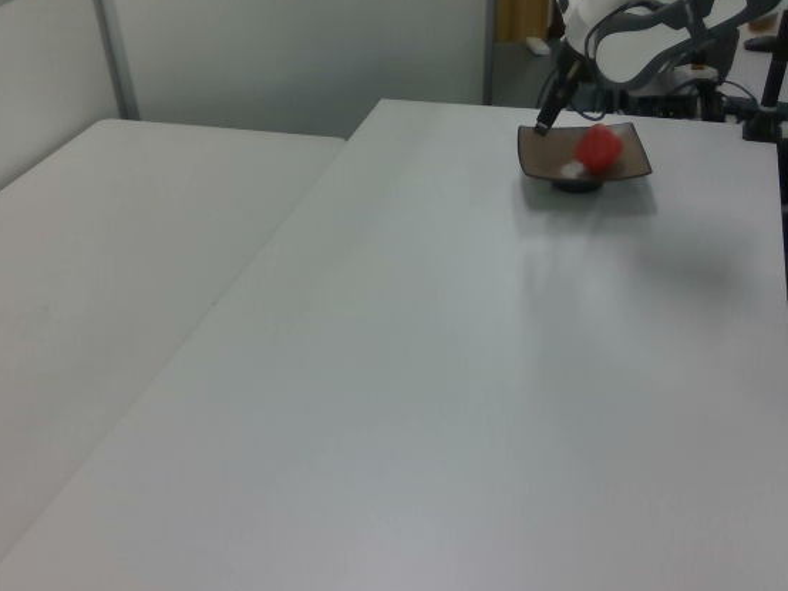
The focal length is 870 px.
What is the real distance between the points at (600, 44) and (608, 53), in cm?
1.8
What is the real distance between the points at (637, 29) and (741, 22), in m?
0.127
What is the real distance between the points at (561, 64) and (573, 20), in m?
0.078
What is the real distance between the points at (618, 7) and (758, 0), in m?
0.234
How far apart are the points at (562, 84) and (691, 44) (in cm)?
29.1
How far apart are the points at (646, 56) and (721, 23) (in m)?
0.101
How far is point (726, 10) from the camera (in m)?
1.026
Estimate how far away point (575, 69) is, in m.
1.318
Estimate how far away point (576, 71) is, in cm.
132.2
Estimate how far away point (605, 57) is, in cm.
115.2
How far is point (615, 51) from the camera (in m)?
1.137
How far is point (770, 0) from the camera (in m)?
0.995
